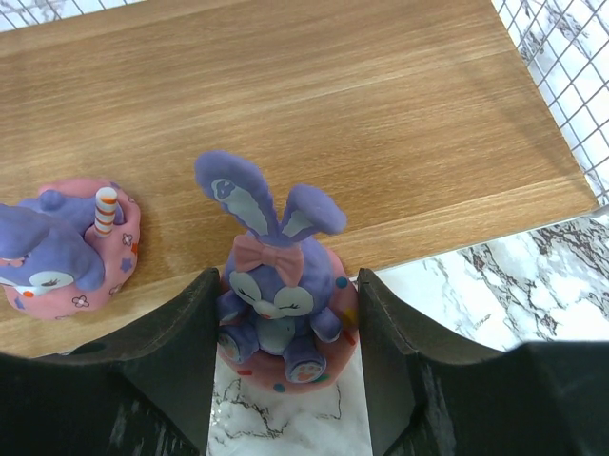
### If you measured straight from the spot at [102, 205] to the spot at [144, 100] with a ruler, what would you get in centimetres?
9.3

### What's the camera-distance offset of the spot at [482, 25] beyond the spot at [139, 241] in centimetres?
3.2

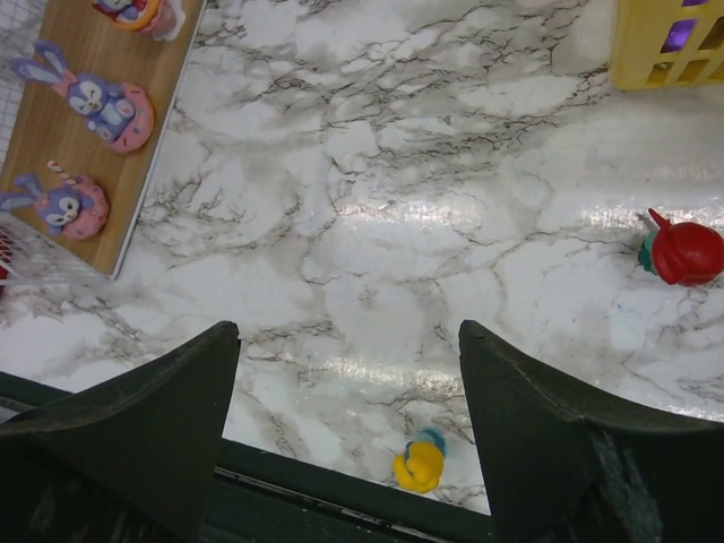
### If you measured straight from the spot at [260, 467] to the spot at [135, 264] with a ruler, what would you get in centimetres?
22.5

### What's the camera-distance offset of the spot at [141, 295] beyond the spot at [310, 466] in centimetres?
6.0

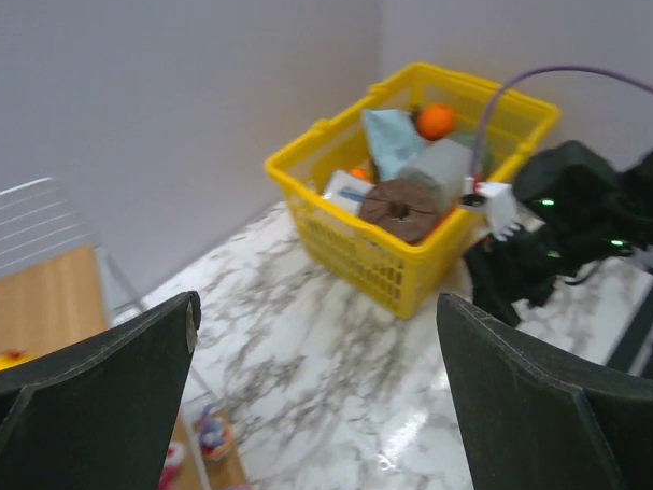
### If you measured straight from the spot at [593, 92] to the spot at [385, 415] with a ruler, what would you get in centimetres?
65.5

### What's the camera-distance offset of the spot at [141, 248] beyond the spot at [483, 391] in centimetres?
68.4

